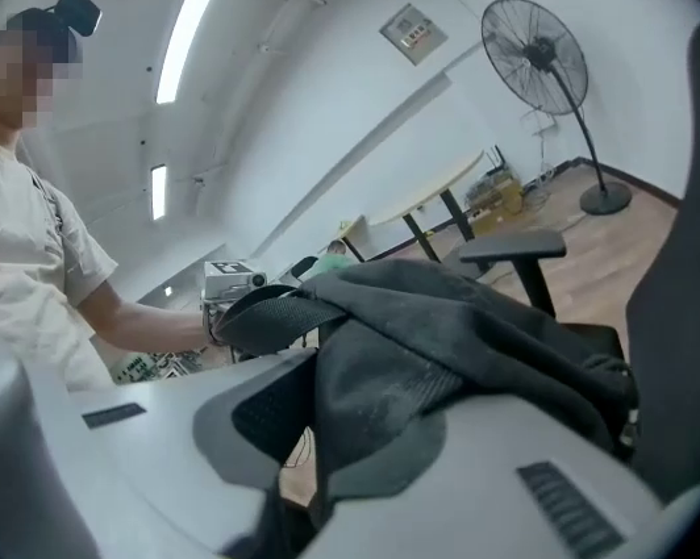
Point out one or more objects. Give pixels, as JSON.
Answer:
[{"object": "webbing strap", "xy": [273, 313]}]

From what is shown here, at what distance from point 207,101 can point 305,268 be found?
8.593ft

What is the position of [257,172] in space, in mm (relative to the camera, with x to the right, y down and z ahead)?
(-1520, -1742, 2747)

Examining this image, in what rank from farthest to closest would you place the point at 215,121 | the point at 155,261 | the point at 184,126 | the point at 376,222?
the point at 155,261 → the point at 215,121 → the point at 184,126 → the point at 376,222

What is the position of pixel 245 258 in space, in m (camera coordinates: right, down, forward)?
(-2.495, -0.465, 4.317)

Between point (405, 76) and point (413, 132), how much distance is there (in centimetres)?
58.0

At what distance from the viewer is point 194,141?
1.96 metres

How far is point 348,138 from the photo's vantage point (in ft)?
6.49

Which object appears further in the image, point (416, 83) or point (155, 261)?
point (155, 261)

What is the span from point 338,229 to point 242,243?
2.60m

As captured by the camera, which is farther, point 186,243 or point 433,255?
point 186,243

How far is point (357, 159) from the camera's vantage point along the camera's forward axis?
2.16 meters

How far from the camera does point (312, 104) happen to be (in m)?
1.81

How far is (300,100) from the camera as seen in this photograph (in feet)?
5.93

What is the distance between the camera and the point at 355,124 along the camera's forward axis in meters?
1.83

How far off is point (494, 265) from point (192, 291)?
6324 millimetres

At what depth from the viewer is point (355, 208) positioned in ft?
8.53

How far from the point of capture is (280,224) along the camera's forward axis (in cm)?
332.9
